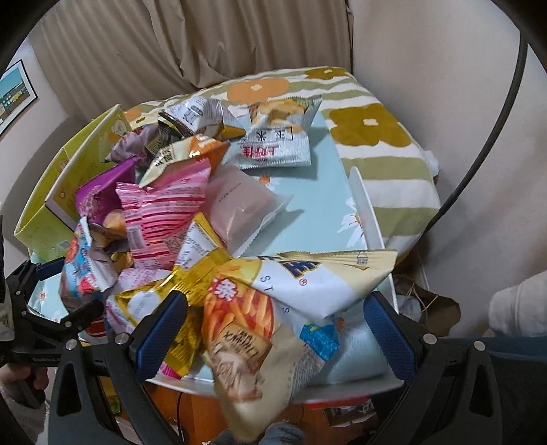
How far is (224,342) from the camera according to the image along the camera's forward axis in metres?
0.089

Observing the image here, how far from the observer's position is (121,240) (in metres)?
0.237

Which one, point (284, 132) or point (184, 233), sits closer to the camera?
point (184, 233)

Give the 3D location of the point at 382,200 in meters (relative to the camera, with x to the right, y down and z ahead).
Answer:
(0.264, -0.082, 0.457)

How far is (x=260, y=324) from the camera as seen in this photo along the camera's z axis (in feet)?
0.321

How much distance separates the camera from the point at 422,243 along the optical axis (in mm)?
730

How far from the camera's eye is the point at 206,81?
3.204 ft

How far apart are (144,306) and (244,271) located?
3.39 inches

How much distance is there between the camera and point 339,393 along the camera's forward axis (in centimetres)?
10.3

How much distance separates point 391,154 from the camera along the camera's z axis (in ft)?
1.548

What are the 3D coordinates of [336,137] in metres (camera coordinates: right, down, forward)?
(0.182, -0.284, 0.551)

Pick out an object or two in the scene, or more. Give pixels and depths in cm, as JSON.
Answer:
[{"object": "pale-blue daisy-print table", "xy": [317, 202], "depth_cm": 21.5}]

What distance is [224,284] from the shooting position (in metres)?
0.108

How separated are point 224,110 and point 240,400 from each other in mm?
339

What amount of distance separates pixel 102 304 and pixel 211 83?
4.316 feet

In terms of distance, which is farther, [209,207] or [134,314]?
[209,207]

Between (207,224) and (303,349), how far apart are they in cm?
12.8

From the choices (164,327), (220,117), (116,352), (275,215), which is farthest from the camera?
(220,117)
